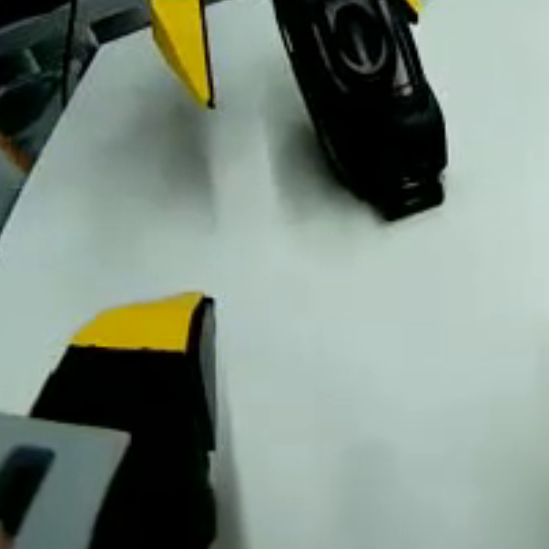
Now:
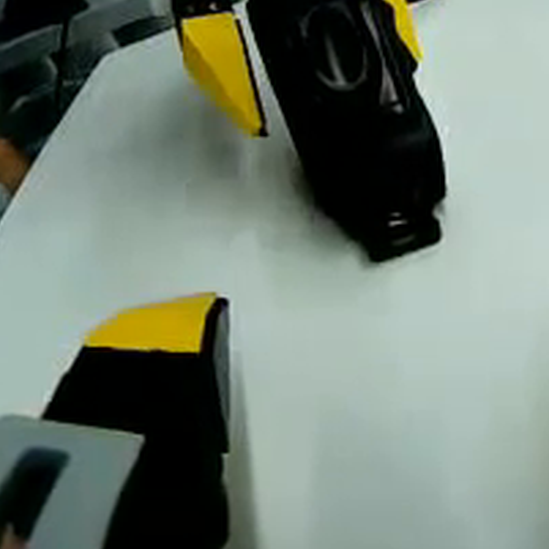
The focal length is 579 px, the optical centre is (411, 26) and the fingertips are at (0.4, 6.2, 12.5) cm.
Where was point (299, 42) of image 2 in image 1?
[326, 31]
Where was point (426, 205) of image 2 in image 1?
[433, 174]
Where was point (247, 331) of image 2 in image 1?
[233, 329]
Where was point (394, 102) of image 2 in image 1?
[405, 85]
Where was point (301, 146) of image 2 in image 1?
[321, 124]
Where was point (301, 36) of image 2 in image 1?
[329, 27]
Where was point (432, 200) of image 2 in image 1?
[438, 170]
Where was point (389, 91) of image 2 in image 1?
[401, 75]
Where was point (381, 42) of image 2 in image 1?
[395, 32]
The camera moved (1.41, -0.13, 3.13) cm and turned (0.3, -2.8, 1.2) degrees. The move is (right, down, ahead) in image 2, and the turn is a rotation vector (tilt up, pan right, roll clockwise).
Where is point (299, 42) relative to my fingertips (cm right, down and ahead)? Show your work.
Match in image 1: (326, 31)
Lens distortion: small
Corrected for the turn = (326, 31) rotated by (-0.3, 2.8, -1.2) degrees = (355, 35)
Shift in x = 355 - 299 = 56 px
Pixels from centre = 355 - 411 = -56 px
Depth = (focal length * move right - pixels from centre * move ahead) / shift = (579 * 1.41 - (-56) * 3.13) / 56 = (816.39 - (-175.28)) / 56 = 991.67 / 56 = 17.7 cm
Right of the camera = (x - centre x) * depth / focal length = (299 - 411) * 17.7 / 579 = -3.4 cm
Down from the camera = (y - centre y) * depth / focal length = (42 - 26) * 17.7 / 579 = 0.5 cm
From the fingertips = (right, down, depth) - fingertips = (-3.4, 0.5, 17.7) - (0.4, 6.2, 12.5) = (-3.8, -5.7, 5.2) cm
Between the fingers? no
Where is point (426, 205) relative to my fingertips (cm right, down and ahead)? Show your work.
Match in image 1: (433, 174)
Lens distortion: small
Corrected for the turn = (433, 174) rotated by (-0.3, 2.8, -1.2) degrees = (465, 177)
Shift in x = 465 - 426 = 39 px
Pixels from centre = 465 - 411 = 54 px
Depth = (focal length * move right - pixels from centre * move ahead) / shift = (579 * 1.41 - 54 * 3.13) / 39 = (816.39 - 169.02) / 39 = 647.37 / 39 = 16.6 cm
Right of the camera: about 0.4 cm
Down from the camera: about 5.3 cm
From the fingertips = (right, down, depth) - fingertips = (0.4, 5.3, 16.6) - (0.4, 6.2, 12.5) = (0.0, -0.9, 4.1) cm
Between the fingers? no
